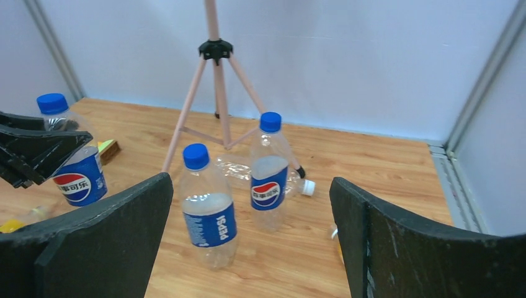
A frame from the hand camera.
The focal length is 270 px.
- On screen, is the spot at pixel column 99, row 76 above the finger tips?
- Yes.
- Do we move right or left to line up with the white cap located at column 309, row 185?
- In the photo, the white cap located at column 309, row 185 is found to the right of the gripper.
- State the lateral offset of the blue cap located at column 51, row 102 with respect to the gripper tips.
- I need to move sideways to line up with the blue cap located at column 51, row 102, and the move is 261 mm to the left.
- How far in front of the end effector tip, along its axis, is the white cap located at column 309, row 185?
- The approach-axis offset between the TCP and the white cap located at column 309, row 185 is 202 mm.
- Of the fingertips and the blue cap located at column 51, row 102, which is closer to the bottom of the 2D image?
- The fingertips are closer to the bottom edge than the blue cap located at column 51, row 102.
